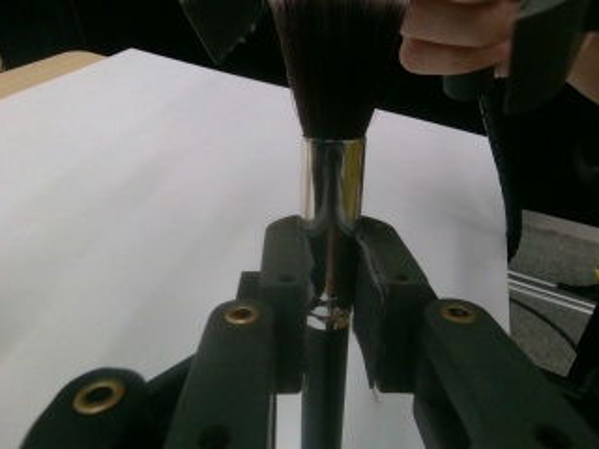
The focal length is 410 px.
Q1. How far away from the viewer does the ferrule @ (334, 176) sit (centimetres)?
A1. The ferrule @ (334, 176) sits about 8.2 cm away.

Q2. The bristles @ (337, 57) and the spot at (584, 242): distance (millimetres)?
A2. Around 1745 mm.

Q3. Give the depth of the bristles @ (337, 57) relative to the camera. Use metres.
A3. 0.072 m.

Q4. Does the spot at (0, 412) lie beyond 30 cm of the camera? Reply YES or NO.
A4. NO.

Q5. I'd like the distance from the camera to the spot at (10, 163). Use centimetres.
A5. Its depth is about 32.1 cm.

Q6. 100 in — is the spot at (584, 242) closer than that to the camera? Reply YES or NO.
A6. YES.

